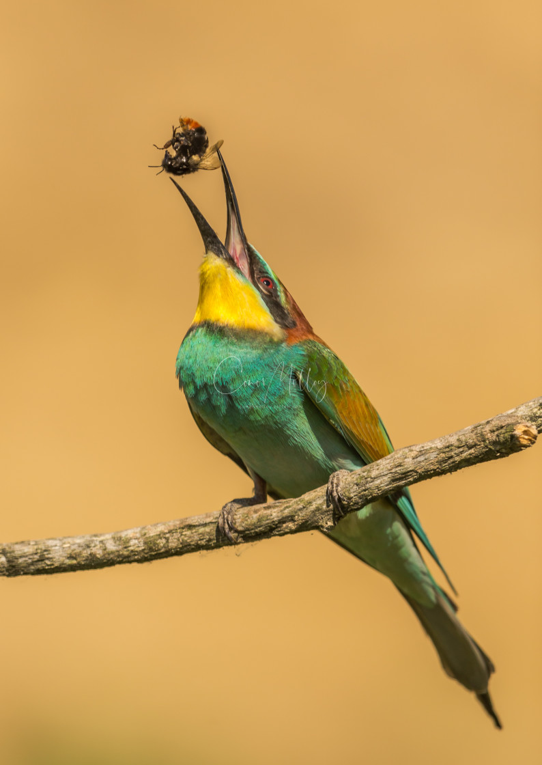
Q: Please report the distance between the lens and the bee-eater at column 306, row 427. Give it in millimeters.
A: That's 404 millimeters.
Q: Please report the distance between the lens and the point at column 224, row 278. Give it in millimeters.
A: That's 421 millimeters.
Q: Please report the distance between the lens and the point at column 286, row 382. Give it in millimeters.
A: That's 400 millimeters.
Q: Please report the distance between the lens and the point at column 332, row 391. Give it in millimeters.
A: That's 406 millimeters.
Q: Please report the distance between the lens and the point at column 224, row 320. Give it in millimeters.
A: That's 415 millimeters.
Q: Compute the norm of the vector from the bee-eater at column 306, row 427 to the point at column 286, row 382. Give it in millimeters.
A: That's roughly 20 millimeters.
